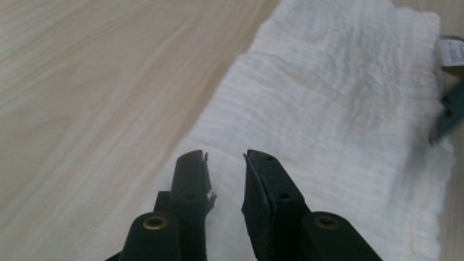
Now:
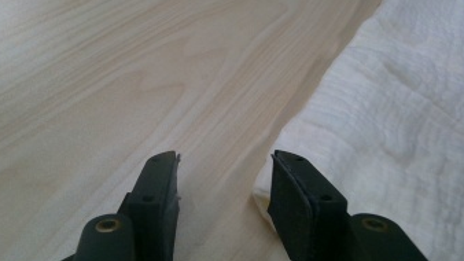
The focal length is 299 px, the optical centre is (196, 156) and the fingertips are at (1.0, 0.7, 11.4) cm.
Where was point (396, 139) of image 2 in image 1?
[292, 143]
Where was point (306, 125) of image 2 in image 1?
[195, 143]
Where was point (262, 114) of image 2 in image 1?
[157, 136]
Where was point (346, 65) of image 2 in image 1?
[240, 73]
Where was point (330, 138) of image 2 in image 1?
[217, 155]
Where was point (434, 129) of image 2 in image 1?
[335, 126]
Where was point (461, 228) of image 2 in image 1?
[358, 222]
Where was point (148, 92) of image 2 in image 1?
[29, 132]
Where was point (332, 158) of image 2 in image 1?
[219, 176]
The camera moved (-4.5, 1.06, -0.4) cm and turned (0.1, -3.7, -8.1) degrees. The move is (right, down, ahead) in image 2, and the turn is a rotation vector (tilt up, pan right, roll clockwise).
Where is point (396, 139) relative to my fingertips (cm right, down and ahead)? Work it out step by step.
In image 1: (292, 143)
Lens distortion: small
Without the rotation = (292, 143) rotated by (-0.1, 3.7, 8.1) degrees = (315, 159)
Disparity in x = 315 - 396 = -81 px
Pixels from centre = 315 - 196 = 119 px
Depth = (focal length * move right - pixels from centre * move ahead) / disparity = (299 * (-4.5) - 119 * (-0.4)) / (-81) = (-1345.5 - (-47.6)) / (-81) = -1297.9 / (-81) = 16.0 cm
Right of the camera = (x - centre x) * depth / focal length = (396 - 196) * 16.0 / 299 = 10.7 cm
Down from the camera = (y - centre y) * depth / focal length = (139 - 156) * 16.0 / 299 = -0.9 cm
Offset = (right, down, depth) - fingertips = (10.7, -0.9, 16.0) - (1.0, 0.7, 11.4) = (9.7, -1.6, 4.6) cm
Between the fingers? no
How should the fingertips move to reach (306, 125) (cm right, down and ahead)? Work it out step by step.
In image 1: (195, 143)
Lens distortion: small
Without the rotation = (195, 143) rotated by (-0.1, 3.7, 8.1) degrees = (216, 145)
Disparity in x = 216 - 306 = -90 px
Pixels from centre = 216 - 196 = 20 px
Depth = (focal length * move right - pixels from centre * move ahead) / disparity = (299 * (-4.5) - 20 * (-0.4)) / (-90) = (-1345.5 - (-8)) / (-90) = -1337.5 / (-90) = 14.9 cm
Right of the camera = (x - centre x) * depth / focal length = (306 - 196) * 14.9 / 299 = 5.5 cm
Down from the camera = (y - centre y) * depth / focal length = (125 - 156) * 14.9 / 299 = -1.5 cm
Offset = (right, down, depth) - fingertips = (5.5, -1.5, 14.9) - (1.0, 0.7, 11.4) = (4.5, -2.2, 3.5) cm
Between the fingers? no
